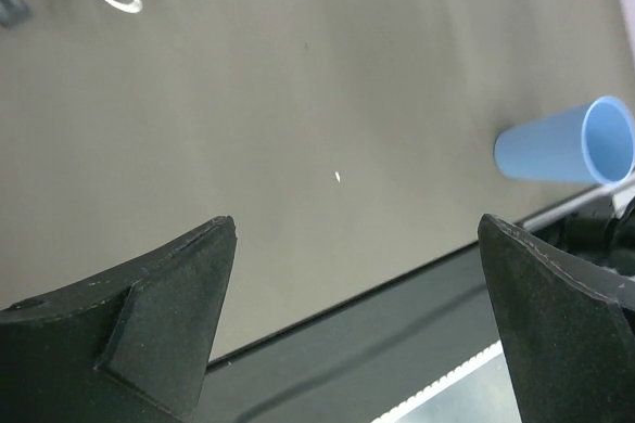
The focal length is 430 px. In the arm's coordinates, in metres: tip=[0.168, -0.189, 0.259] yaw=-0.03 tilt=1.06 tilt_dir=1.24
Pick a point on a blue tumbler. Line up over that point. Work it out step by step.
Blue tumbler: pixel (554, 153)
Going straight down, the gripper lands at: (224, 221)
Offset right in the picture ≈ 0.312 m
Offset up in the picture ≈ 0.069 m
Picture right, in the arm's axes = (cos(yaw), sin(yaw)) = (cos(-0.03), sin(-0.03)) = (1.000, -0.030)
Picture up, in the arm's axes = (-sin(yaw), cos(yaw)) = (0.030, 1.000)
Move = offset right · picture right + offset up · picture up = 0.312 · (1.000, -0.030) + 0.069 · (0.030, 1.000) = (0.314, 0.060) m
Target = tip + move = (0.168, -0.189) + (0.314, 0.060) = (0.482, -0.129) m
Length of the move = √(0.314² + 0.060²) = 0.320 m
Already lined up (within 0.02 m)? 0.320 ≥ 0.02, so no
